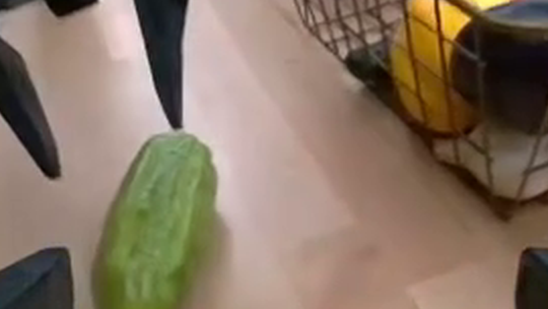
Question: Depth of pixel (153,116) from the viewer? Use centimetres.
Answer: 42.9 centimetres

Question: Please tell me whether pixel (5,59) or pixel (297,246) is farther from the camera.
Answer: Pixel (297,246)

Question: Estimate the distance between the camera and pixel (189,275). Use centimetres.
Answer: 29.8 centimetres

Question: Depth estimate for pixel (453,216), please. Use centimetres.
Answer: 34.0 centimetres

Question: What's the distance to pixel (536,301) from the camera position? Use centimetres.
Answer: 10.6 centimetres

Question: Depth reading at pixel (475,267)? Use centimetres.
Answer: 31.3 centimetres

